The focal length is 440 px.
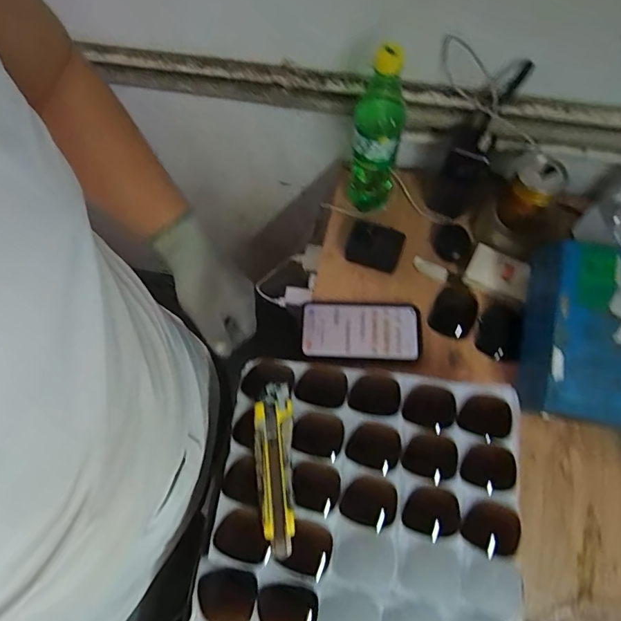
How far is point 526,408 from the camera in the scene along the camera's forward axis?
53.8 centimetres

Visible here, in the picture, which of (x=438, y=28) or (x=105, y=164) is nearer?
(x=105, y=164)

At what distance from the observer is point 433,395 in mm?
473

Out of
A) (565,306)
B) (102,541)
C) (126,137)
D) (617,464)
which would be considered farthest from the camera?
(617,464)

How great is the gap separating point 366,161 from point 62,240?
40.8cm

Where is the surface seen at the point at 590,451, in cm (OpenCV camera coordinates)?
(34.4, 17.4, 53.7)

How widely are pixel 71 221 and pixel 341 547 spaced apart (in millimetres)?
365

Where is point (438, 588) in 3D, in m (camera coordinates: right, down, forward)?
(0.119, 0.258, 0.406)

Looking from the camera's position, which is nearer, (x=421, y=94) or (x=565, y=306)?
(x=565, y=306)

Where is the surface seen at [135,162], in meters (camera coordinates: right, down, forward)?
(-0.167, -0.140, 0.418)

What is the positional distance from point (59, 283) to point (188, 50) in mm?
462

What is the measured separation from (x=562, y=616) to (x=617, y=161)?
0.560 metres

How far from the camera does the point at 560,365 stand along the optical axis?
0.470 m

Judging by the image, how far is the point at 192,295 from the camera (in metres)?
0.473

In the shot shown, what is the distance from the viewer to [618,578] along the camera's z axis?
48.6 cm

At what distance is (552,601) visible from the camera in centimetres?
47.3

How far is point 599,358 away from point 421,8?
1.542 ft

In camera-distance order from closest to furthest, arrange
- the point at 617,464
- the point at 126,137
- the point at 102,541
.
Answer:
the point at 102,541
the point at 126,137
the point at 617,464

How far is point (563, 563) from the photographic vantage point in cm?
49.2

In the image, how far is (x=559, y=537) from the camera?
0.506 meters

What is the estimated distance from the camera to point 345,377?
19.18 inches

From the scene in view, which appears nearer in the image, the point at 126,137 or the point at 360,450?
the point at 126,137

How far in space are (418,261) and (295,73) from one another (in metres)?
0.304
